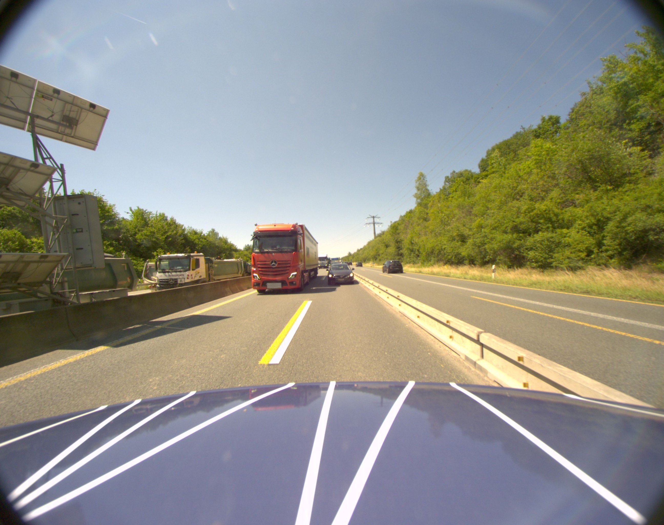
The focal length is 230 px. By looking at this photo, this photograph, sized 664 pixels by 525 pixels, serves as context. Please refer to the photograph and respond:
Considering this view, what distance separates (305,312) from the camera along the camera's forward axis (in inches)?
311

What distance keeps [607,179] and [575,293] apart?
929 centimetres

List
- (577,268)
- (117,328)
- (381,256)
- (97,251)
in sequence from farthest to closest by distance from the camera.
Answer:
1. (381,256)
2. (577,268)
3. (97,251)
4. (117,328)

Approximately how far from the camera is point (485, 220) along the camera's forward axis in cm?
2309

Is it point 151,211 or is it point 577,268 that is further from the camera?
point 151,211

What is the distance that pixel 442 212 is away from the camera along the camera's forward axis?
3532 cm

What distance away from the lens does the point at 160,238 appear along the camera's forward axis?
42.0 m

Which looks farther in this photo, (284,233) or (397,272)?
(397,272)

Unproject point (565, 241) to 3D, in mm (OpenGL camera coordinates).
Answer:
(13269, 1334, -13333)

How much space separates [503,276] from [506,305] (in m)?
8.37

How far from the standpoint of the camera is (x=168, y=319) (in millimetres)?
7662

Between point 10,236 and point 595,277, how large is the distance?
4418cm

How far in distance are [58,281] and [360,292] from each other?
431 inches

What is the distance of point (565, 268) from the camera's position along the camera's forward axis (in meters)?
12.7

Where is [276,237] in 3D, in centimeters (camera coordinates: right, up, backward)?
(-292, 142, -1196)

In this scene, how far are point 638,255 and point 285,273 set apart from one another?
16.4 meters

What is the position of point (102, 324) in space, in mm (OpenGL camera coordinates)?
(-5815, -1487, -5875)

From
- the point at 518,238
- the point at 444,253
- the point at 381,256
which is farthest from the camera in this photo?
the point at 381,256

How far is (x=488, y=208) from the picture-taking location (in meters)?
24.4

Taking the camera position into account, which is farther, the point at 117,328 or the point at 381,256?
the point at 381,256

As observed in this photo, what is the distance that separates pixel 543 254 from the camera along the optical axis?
13852 mm

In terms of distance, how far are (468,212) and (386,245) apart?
30.2 m

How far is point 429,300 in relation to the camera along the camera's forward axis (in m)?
9.25
